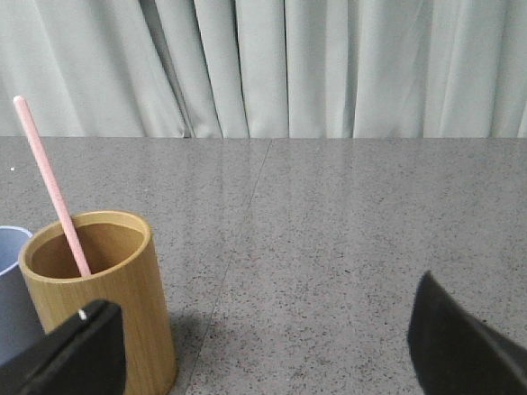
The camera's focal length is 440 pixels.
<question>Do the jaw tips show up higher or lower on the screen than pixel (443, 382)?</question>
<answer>Higher.</answer>
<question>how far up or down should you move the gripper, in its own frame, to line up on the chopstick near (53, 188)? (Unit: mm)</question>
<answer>Down 26 mm.</answer>
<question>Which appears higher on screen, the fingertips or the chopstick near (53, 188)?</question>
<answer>The chopstick near (53, 188).</answer>
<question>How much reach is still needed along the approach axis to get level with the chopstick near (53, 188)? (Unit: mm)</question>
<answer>194 mm.</answer>
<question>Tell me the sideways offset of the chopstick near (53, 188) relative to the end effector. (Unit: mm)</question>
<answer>Left 143 mm.</answer>
